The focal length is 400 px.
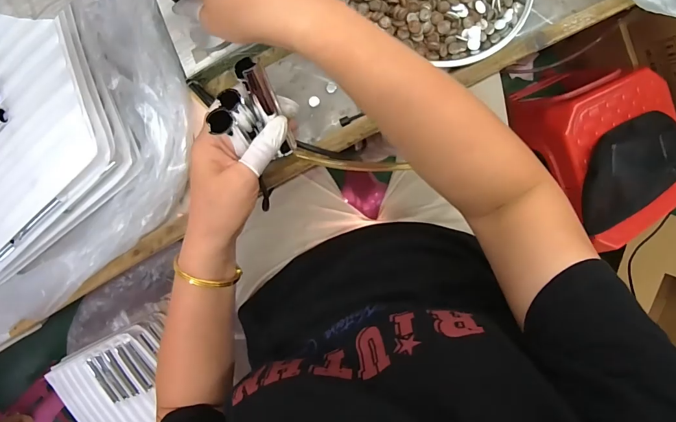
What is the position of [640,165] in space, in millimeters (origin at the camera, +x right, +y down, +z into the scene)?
(476, -60, 500)

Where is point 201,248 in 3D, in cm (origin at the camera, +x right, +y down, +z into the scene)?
(-10.8, 3.1, 30.3)

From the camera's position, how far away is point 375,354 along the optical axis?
27.5cm

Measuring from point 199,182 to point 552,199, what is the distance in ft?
0.855

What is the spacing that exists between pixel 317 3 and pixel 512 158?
168 mm

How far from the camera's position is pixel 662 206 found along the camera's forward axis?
56.5cm

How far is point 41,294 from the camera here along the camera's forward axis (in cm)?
37.8

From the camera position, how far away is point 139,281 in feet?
2.420

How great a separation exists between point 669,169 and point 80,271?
851mm

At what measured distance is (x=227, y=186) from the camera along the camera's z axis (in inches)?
11.11

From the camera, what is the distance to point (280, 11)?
0.216 meters

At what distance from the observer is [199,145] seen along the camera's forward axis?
284 mm

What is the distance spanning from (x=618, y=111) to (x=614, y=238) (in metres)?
0.225

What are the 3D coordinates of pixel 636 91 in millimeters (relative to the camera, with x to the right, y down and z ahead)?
(528, -201, 542)

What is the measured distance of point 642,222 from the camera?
1.882ft

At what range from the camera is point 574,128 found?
0.561 m
